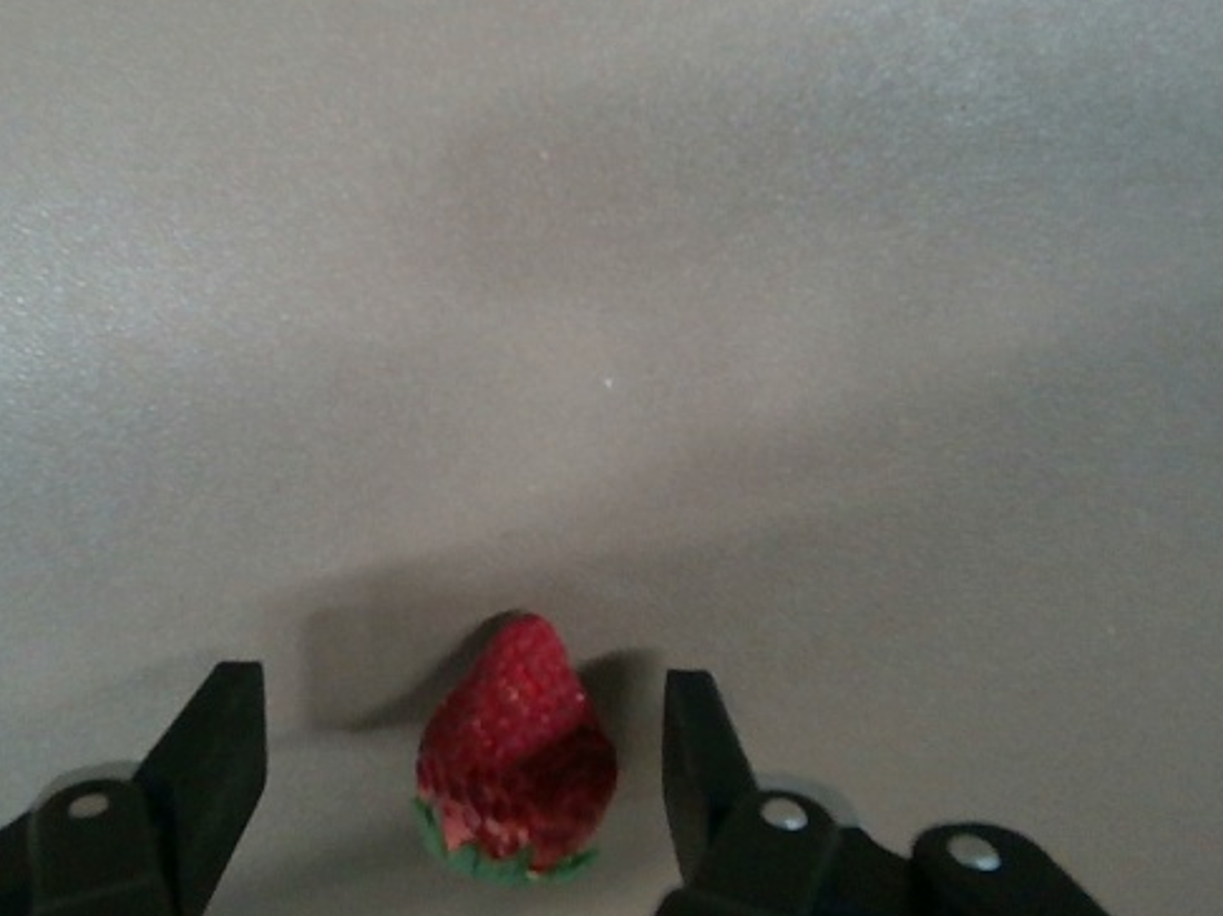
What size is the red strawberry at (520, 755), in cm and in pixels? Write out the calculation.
Actual span ≈ 3.5 cm
Edge pixels: (475, 865), (565, 649)
Span in pixels = √((565 - 475)² + (865 - 649)²) = 234 px
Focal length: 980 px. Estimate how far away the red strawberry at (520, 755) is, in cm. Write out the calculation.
Distance from the camera = focal length × actual span / span in pixels = 980 × 3.5 / 234 = 14.7 cm
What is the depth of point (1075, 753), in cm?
16.5
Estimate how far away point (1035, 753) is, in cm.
16.5
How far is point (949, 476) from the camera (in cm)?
15.8
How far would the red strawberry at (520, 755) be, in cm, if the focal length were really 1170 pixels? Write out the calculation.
Distance from the camera = focal length × actual span / span in pixels = 1170 × 3.5 / 234 = 17.5 cm
